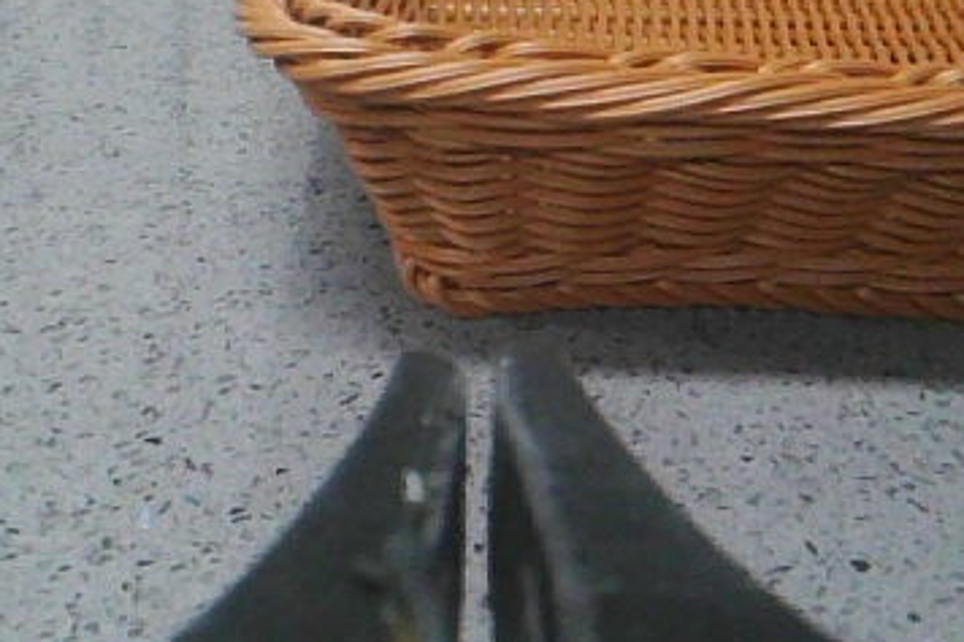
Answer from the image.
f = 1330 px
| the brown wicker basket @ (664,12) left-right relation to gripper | right |
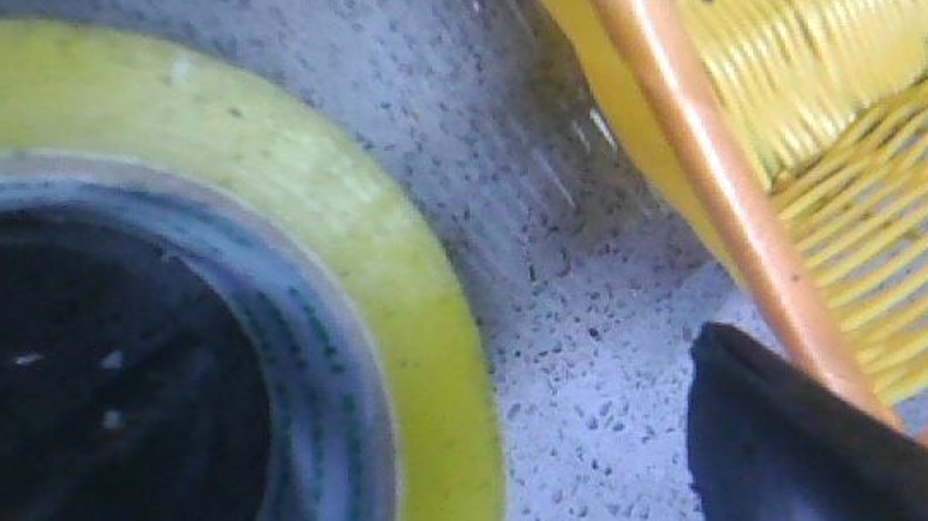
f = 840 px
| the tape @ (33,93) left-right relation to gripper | left |
